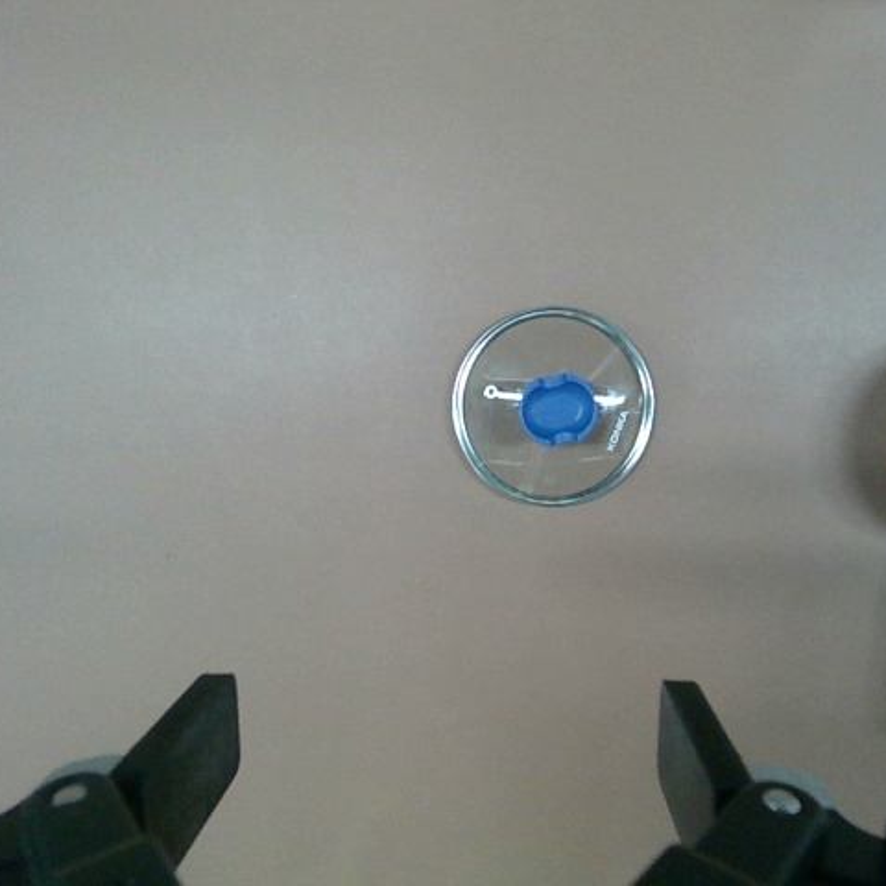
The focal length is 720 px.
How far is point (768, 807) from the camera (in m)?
0.10
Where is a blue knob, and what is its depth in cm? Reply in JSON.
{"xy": [560, 410], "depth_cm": 55.7}
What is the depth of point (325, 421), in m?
0.62
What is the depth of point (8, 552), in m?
0.63
